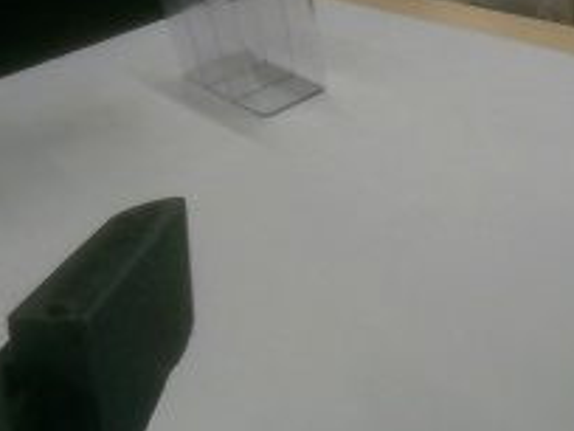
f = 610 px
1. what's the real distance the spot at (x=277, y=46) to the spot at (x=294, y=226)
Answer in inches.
About 5.7 inches, straight-line.
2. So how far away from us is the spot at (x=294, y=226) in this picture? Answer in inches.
Around 13.2 inches.
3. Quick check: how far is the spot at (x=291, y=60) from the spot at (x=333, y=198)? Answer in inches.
They're about 4.9 inches apart.
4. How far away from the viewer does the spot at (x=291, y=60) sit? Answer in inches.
It's roughly 16.6 inches from the lens.
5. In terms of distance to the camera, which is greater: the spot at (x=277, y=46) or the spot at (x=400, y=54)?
I think the spot at (x=400, y=54).
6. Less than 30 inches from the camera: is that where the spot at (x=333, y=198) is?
yes
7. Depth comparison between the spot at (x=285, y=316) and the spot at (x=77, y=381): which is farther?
The spot at (x=285, y=316) is deeper.
